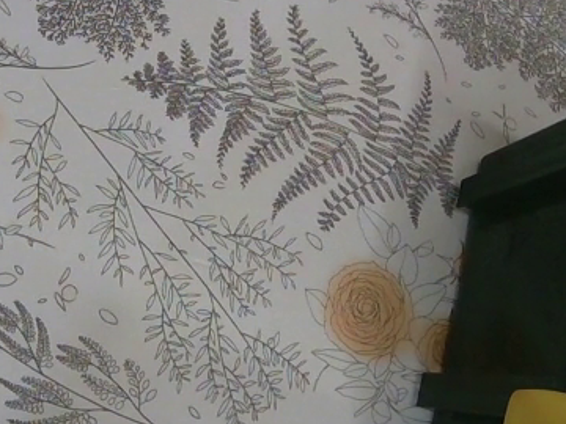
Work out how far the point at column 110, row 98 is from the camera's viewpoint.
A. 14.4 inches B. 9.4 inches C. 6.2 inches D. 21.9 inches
B. 9.4 inches
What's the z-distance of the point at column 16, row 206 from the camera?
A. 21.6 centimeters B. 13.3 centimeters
A. 21.6 centimeters
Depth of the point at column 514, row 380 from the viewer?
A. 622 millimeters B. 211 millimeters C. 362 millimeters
B. 211 millimeters
